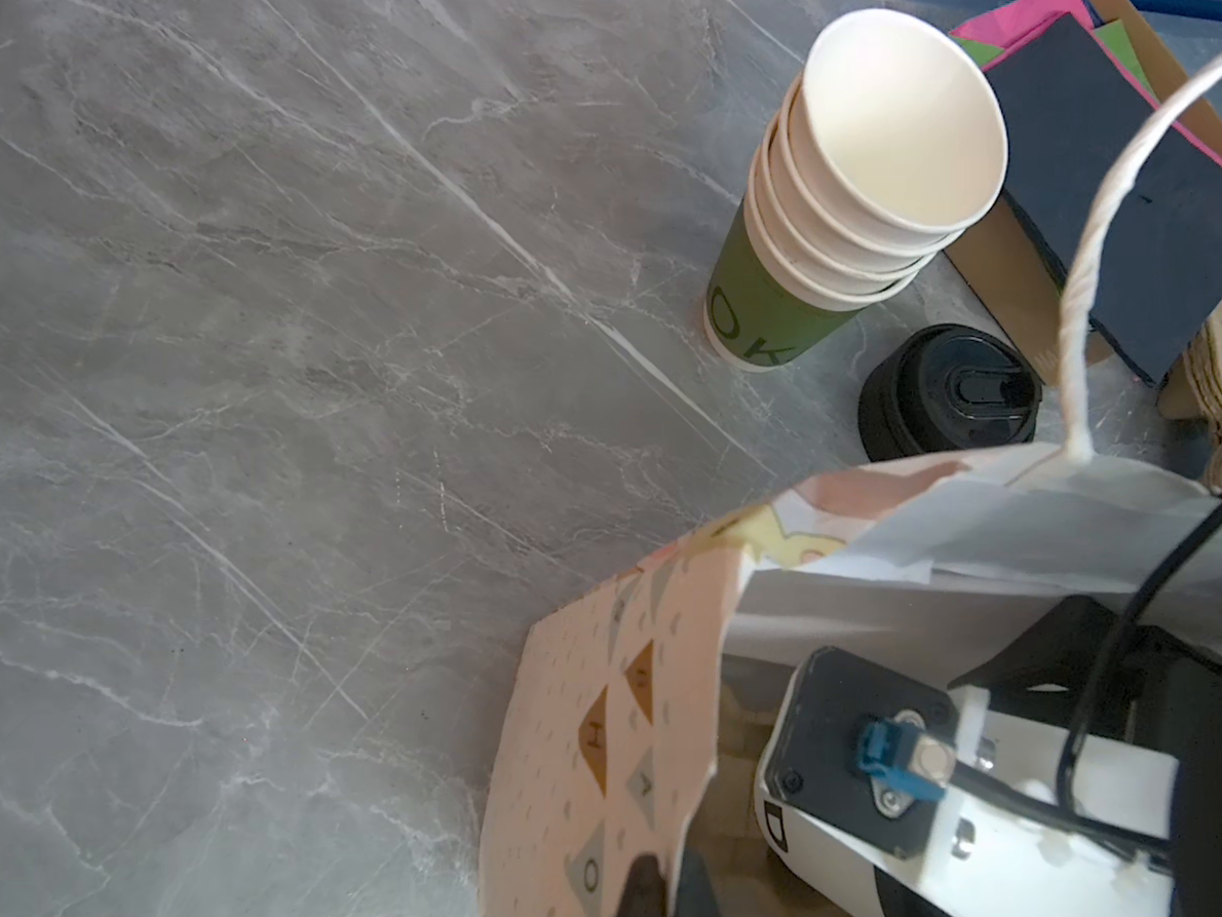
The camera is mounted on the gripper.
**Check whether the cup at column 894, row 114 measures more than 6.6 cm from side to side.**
Yes.

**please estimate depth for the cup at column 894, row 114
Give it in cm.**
27.4 cm.

